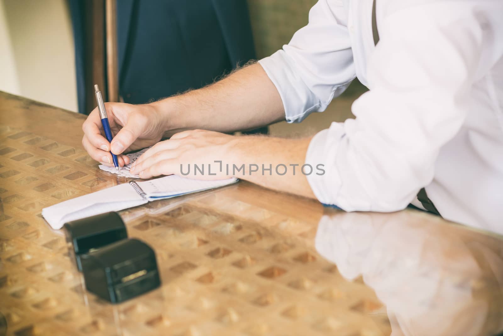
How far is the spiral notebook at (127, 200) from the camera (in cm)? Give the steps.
Endpoints: (51, 226), (235, 178)
Physical size ~ 26.7 cm
Size in the image = sqrt((235 - 51)**2 + (226 - 178)**2) = 190 px
Focal length ~ 1100 px
Distance from the camera = focal length * physical size / size in the image = 1100 * 26.7 / 190 = 154.6 cm
